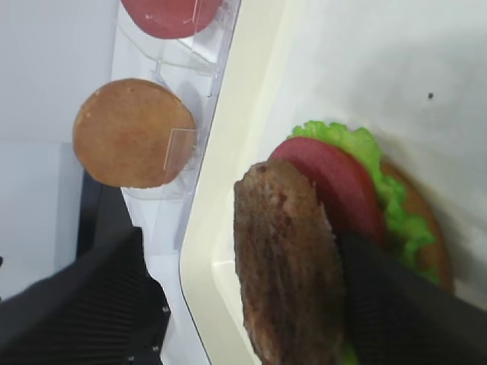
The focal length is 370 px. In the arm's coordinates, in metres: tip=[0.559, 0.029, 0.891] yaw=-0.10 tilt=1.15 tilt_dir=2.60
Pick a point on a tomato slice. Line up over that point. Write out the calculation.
Tomato slice: pixel (335, 186)
Where the gripper would land: (278, 244)
Offset right in the picture ≈ 0.004 m
Offset up in the picture ≈ 0.020 m
Picture right, in the arm's axes = (cos(yaw), sin(yaw)) = (cos(-0.10), sin(-0.10)) = (0.995, -0.100)
Picture up, in the arm's axes = (-sin(yaw), cos(yaw)) = (0.100, 0.995)
Move = offset right · picture right + offset up · picture up = 0.004 · (0.995, -0.100) + 0.020 · (0.100, 0.995) = (0.006, 0.019) m
Target = tip + move = (0.559, 0.029) + (0.006, 0.019) = (0.565, 0.048) m
Distance to move = √(0.006² + 0.019²) = 0.01992 m
Lined up before the move (within 0.02 m)? 0.01992 < 0.02, so yes
